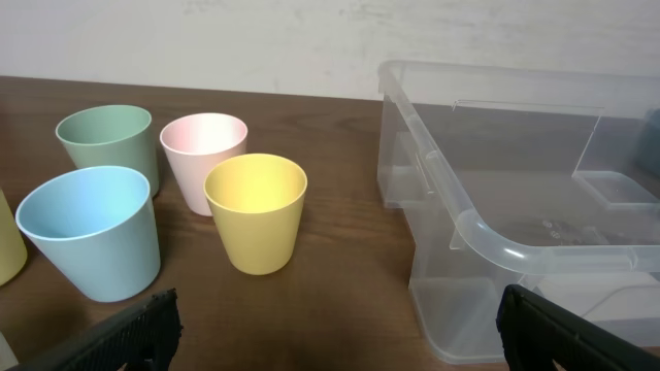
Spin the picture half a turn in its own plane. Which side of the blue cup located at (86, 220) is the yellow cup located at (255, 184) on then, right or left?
left

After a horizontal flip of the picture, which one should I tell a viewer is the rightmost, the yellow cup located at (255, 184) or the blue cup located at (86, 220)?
the blue cup

